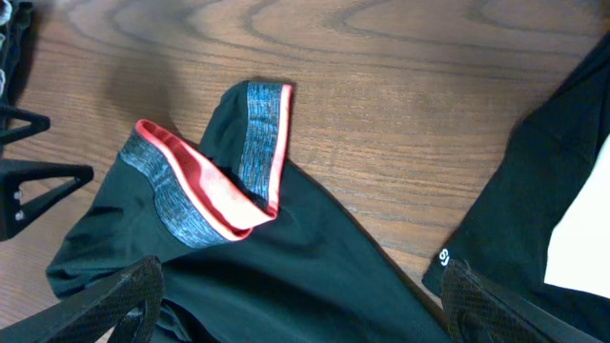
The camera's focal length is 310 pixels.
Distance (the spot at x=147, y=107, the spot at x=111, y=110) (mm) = 55
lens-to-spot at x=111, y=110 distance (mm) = 396
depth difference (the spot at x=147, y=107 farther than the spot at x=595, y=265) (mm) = 149
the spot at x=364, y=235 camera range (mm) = 301
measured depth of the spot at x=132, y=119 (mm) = 387
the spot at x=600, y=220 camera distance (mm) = 234
